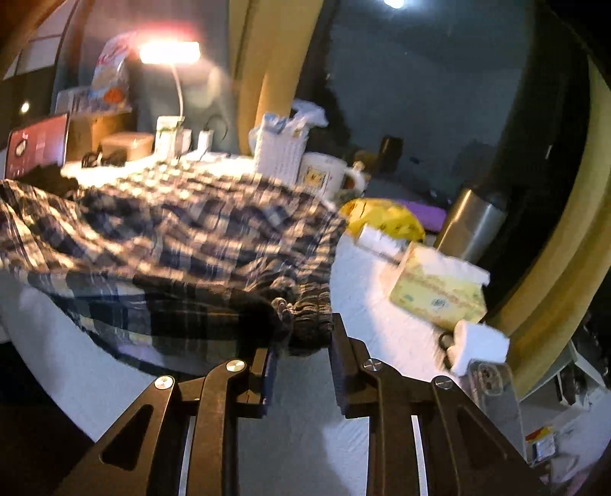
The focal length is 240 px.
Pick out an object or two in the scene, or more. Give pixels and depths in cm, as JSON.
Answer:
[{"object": "white basket", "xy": [280, 148], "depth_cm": 42.6}, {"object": "pants", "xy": [172, 229], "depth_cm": 26.2}, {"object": "tissue box", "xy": [439, 286], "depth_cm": 22.5}, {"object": "mug", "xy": [324, 175], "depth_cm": 44.8}]

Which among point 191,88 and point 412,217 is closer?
point 412,217

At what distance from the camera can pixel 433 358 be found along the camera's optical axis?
20.7cm

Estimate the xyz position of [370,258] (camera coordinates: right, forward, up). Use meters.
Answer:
(0.099, 0.334, 0.006)

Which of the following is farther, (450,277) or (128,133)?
(128,133)

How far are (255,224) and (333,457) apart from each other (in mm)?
274

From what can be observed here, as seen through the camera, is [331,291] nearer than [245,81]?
Yes

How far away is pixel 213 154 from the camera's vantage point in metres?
0.518

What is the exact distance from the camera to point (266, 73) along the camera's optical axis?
377 mm

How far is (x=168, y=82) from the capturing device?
396 millimetres

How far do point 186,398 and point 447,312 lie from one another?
0.865 ft

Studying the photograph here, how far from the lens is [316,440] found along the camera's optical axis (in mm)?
133

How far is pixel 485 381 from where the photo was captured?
0.161m

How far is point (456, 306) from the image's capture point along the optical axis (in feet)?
0.723

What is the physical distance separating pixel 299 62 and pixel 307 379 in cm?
54.5

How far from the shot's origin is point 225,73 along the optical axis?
1.237 feet

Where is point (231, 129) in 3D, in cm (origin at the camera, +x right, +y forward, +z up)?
(-17.2, 49.1, 32.2)

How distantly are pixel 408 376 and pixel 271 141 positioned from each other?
446mm
